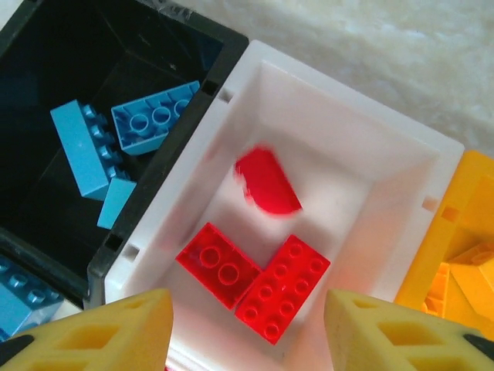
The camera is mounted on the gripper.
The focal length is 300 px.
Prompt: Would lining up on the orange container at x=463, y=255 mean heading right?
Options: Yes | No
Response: Yes

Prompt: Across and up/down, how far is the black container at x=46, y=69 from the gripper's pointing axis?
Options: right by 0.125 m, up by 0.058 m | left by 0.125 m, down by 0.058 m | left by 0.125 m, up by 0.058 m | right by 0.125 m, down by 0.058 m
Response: left by 0.125 m, up by 0.058 m

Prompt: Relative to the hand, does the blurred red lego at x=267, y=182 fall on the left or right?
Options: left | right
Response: right

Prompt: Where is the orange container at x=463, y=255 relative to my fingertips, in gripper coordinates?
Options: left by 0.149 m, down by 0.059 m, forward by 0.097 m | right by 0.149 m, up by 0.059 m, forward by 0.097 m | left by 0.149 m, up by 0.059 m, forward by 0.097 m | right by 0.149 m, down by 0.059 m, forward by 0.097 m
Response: right by 0.149 m, down by 0.059 m, forward by 0.097 m

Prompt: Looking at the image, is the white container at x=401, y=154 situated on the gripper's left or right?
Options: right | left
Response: right

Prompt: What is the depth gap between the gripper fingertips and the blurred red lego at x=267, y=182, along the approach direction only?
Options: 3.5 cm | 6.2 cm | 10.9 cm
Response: 10.9 cm

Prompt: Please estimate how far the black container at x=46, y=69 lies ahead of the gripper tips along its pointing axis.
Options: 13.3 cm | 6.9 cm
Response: 13.3 cm

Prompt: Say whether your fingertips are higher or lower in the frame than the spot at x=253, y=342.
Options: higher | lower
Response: higher

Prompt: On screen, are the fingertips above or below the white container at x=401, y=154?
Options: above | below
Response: below

